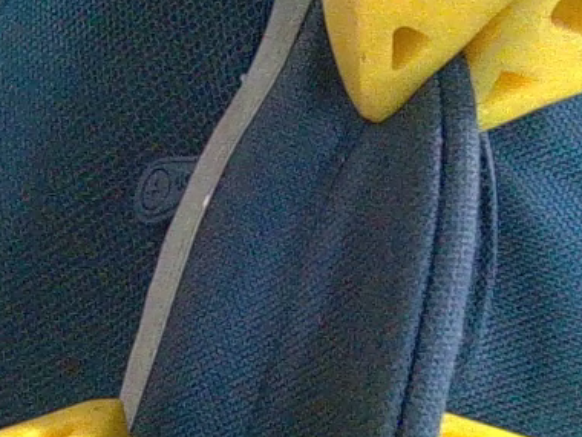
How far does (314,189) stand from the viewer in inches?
3.68

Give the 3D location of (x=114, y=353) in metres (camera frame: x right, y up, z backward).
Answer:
(-0.034, -0.026, -0.116)

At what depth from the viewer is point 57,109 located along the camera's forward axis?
0.430ft

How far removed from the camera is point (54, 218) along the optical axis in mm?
127

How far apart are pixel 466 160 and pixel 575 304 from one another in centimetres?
3.2

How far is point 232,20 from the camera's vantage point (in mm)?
117

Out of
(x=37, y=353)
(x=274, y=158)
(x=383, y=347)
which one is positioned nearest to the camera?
(x=383, y=347)

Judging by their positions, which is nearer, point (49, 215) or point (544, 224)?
point (544, 224)

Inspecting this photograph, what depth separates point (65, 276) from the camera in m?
0.123

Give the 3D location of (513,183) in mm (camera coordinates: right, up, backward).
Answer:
(34, 6, -96)

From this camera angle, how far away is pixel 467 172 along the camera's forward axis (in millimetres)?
76

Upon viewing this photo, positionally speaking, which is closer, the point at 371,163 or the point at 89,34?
the point at 371,163

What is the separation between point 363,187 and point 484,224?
2.1 cm

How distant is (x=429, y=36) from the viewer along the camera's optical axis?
73 mm

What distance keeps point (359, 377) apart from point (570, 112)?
5.5 cm

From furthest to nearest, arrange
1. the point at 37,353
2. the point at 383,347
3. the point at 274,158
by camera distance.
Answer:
the point at 37,353 > the point at 274,158 > the point at 383,347

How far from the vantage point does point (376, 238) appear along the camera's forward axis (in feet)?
0.268

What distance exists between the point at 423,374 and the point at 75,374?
7.6 centimetres

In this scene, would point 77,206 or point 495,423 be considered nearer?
point 495,423

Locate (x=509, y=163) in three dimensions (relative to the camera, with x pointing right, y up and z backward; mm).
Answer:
(34, 9, -97)

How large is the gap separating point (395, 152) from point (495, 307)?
0.098 ft

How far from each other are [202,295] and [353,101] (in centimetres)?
3.8

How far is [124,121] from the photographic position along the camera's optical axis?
0.401 feet
